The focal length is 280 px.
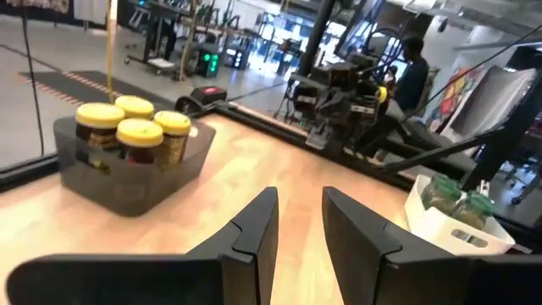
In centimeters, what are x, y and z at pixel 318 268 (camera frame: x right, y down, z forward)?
(6.0, 15.0, 36.5)

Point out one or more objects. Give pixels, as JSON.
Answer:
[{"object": "person", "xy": [414, 72]}]

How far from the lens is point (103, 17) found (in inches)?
217.84

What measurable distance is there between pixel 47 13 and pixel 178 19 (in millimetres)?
2601

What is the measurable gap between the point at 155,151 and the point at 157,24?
198.70 inches

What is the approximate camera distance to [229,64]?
568.2 centimetres

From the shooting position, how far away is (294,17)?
17.409 feet

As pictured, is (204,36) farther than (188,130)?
Yes

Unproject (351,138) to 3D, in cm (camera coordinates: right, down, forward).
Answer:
(21.3, -4.6, 75.3)

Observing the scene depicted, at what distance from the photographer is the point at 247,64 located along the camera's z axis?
5.633 metres

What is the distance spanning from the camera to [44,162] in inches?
13.73

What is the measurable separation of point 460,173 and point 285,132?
65.3cm

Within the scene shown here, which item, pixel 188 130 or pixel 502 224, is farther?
pixel 502 224

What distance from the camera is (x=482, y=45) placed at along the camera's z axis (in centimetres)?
483.7

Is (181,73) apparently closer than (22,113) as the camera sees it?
No

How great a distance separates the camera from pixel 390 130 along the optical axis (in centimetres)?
101.3

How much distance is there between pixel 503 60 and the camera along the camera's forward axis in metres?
4.629

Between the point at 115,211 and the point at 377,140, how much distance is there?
89.5 cm
